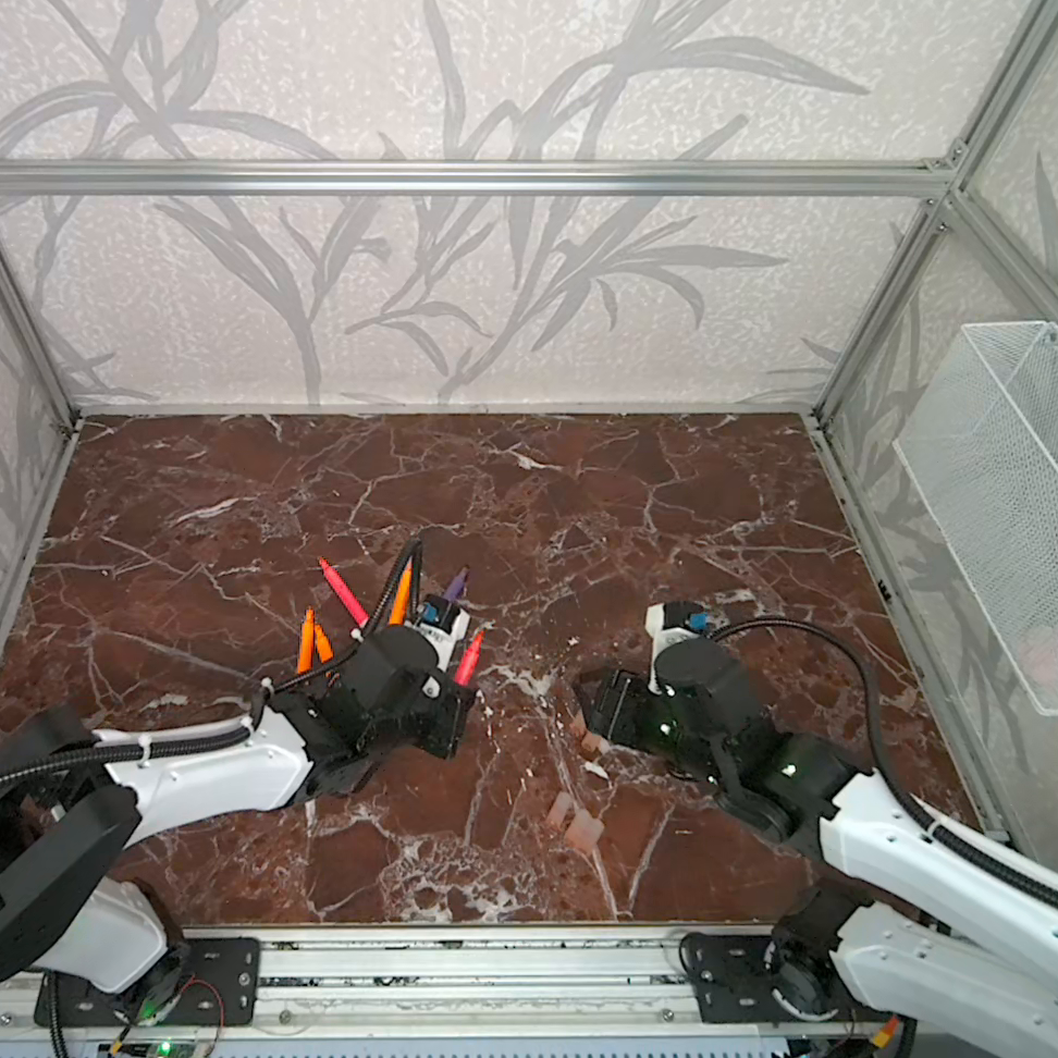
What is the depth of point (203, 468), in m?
1.174
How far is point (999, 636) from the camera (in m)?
0.771
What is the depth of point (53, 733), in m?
0.473
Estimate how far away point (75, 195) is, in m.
0.998
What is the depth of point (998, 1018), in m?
0.522
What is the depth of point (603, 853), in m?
0.828
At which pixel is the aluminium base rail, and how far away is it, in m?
(307, 1011), 0.742 m
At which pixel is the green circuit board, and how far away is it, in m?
(132, 1053), 0.719 m
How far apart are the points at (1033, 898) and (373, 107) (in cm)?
91.0
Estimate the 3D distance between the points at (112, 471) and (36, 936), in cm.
80.1
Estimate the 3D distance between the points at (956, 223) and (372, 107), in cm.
71.8
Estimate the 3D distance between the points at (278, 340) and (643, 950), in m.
0.887
